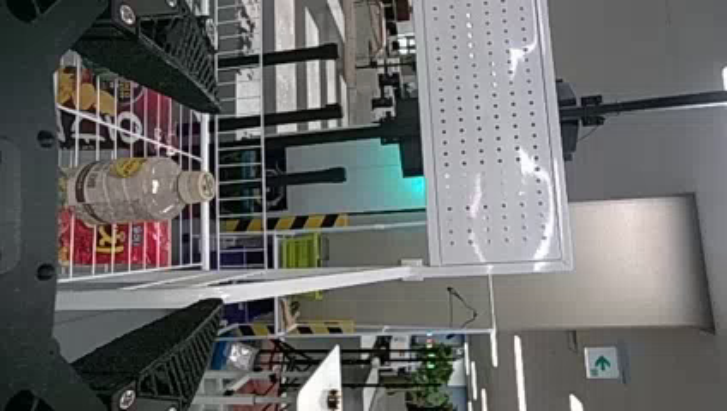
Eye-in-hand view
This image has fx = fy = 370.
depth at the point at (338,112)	1.80m
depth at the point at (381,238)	2.19m
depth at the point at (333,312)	2.21m
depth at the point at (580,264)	2.01m
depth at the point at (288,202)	2.35m
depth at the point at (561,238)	0.50m
